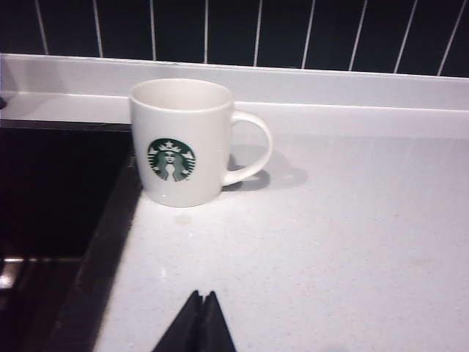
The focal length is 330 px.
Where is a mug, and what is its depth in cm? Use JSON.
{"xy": [182, 140], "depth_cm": 25.7}
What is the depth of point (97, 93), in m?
0.51
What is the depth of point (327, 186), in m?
0.34
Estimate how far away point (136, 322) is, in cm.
19.7
